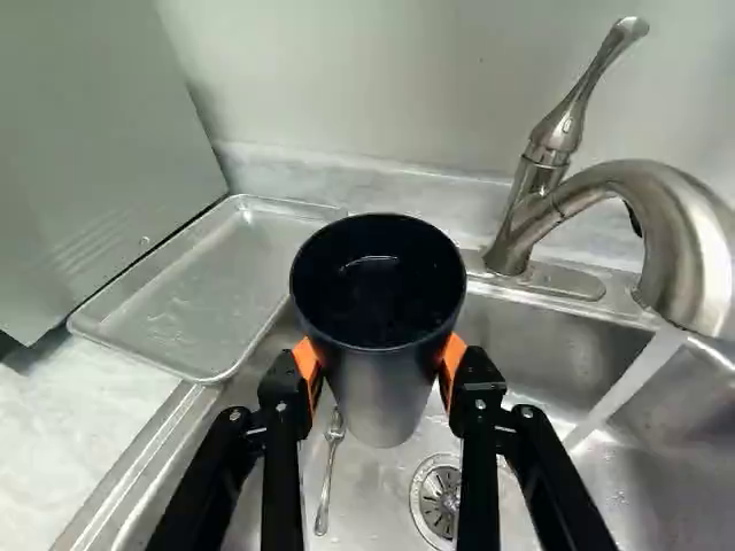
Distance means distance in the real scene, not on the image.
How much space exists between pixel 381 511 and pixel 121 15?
68.1 cm

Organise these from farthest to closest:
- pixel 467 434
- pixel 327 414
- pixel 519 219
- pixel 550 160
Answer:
pixel 327 414 > pixel 519 219 > pixel 550 160 > pixel 467 434

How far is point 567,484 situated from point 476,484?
0.031 metres

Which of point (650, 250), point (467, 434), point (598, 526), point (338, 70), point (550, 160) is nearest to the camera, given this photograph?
point (598, 526)

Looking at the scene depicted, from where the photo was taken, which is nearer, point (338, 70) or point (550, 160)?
point (550, 160)

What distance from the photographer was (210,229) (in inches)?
18.08

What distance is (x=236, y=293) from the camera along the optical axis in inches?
14.39

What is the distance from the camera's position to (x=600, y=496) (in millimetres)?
363

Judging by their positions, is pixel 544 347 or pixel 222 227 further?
pixel 222 227

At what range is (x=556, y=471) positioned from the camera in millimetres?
95

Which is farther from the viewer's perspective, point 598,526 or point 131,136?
point 131,136

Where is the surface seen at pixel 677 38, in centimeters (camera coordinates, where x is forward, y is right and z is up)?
(25.8, 30.6, 25.2)

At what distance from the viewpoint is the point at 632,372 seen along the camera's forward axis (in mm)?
163

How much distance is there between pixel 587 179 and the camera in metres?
0.202

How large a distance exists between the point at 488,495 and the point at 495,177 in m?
0.405

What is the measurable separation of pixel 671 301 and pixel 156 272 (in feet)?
1.736

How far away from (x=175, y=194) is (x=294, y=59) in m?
0.257

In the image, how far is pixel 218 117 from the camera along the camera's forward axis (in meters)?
0.471

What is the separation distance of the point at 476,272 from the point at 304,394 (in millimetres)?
305

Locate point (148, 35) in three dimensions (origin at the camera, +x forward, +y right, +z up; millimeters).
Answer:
(318, -276, 303)

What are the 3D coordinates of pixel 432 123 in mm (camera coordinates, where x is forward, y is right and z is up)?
(383, 77, 227)

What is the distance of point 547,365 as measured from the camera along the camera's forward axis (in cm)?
40.9

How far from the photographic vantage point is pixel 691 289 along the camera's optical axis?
0.121 meters
